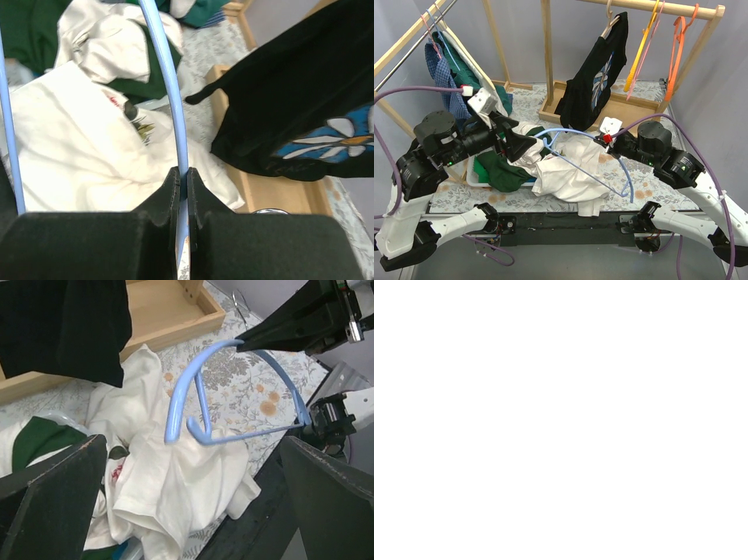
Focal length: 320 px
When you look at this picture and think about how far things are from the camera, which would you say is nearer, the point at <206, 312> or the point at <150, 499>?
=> the point at <150, 499>
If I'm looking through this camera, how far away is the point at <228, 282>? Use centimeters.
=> ~90.8 cm
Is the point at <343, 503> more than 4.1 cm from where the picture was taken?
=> yes
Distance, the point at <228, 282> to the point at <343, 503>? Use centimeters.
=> ~93.1 cm
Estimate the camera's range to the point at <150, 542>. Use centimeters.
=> ~41.4 cm
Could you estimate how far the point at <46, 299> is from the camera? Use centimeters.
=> ~68.5 cm
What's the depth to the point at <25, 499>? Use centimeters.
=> ~8.2 cm
